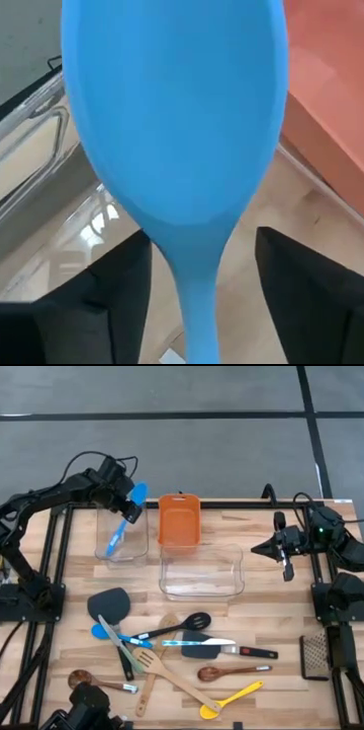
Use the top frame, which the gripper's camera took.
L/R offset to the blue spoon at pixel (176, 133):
0.4 inches left.
